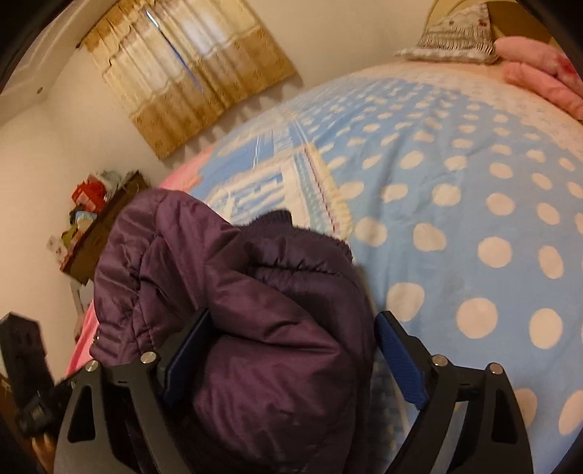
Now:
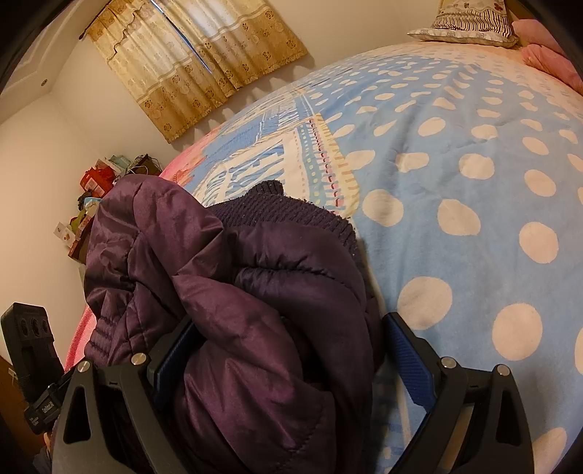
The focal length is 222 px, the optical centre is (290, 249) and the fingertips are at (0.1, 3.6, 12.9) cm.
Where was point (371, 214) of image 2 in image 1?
[362, 236]
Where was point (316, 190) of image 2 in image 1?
[316, 217]
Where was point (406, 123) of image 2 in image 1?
[390, 157]
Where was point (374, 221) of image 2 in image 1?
[364, 242]
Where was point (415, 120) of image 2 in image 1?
[398, 154]
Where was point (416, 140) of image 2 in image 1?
[398, 173]
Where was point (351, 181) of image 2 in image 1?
[344, 209]
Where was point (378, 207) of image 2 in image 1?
[368, 231]
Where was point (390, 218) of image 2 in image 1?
[377, 239]
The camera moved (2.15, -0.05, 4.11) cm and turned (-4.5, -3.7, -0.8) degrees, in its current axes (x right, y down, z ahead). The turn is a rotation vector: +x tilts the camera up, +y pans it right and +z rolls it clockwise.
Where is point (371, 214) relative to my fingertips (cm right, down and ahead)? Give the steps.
In image 1: (362, 236)
Lens distortion: small
With the camera's turn undone = (362, 236) rotated by (4.5, 3.7, 0.8) degrees = (379, 219)
Parallax in x = 379 − 371 = 8 px, too small to triangulate
Depth ≈ 14.7 cm
Right of the camera ≈ 5.7 cm
Down from the camera ≈ -2.5 cm
From the fingertips = (right, down, depth) − fingertips = (5.7, -2.5, 14.7) − (0.1, 3.6, 12.9) = (5.6, -6.1, 1.8) cm
Between the fingers? no
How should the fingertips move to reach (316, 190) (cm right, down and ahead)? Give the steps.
In image 1: (316, 217)
Lens distortion: small
With the camera's turn undone = (316, 217) rotated by (4.5, 3.7, 0.8) degrees = (332, 199)
Parallax in x = 332 − 316 = 16 px
Pixels from centre = 332 − 290 = 42 px
Depth = (focal length × move right − pixels from centre × move ahead) ÷ parallax = (222 × 2.15 − 42 × 4.11) ÷ 16 = (477.3 − 172.62) ÷ 16 = 304.68 ÷ 16 = 19.0 cm
Right of the camera ≈ 2.3 cm
Down from the camera ≈ -5.2 cm
From the fingertips = (right, down, depth) − fingertips = (2.3, -5.2, 19.0) − (0.1, 3.6, 12.9) = (2.2, -8.8, 6.1) cm
Between the fingers? no
